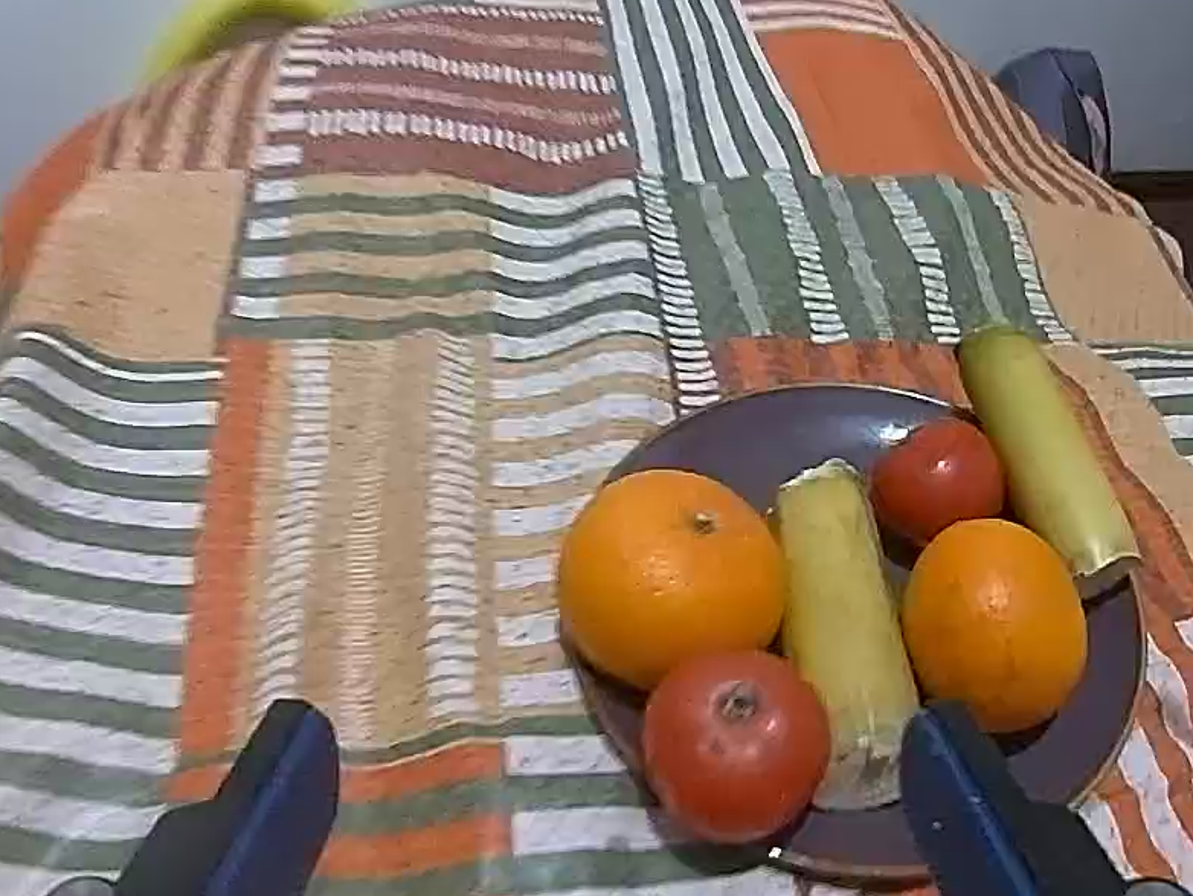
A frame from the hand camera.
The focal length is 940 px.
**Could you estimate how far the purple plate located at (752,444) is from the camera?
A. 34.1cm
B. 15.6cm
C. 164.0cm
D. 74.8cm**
A

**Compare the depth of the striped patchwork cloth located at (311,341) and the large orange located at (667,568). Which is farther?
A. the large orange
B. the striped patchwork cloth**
B

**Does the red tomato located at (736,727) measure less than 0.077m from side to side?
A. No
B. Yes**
B

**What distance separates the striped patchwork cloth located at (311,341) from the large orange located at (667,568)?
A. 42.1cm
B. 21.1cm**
B

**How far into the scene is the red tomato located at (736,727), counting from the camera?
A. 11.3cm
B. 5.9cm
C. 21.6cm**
C

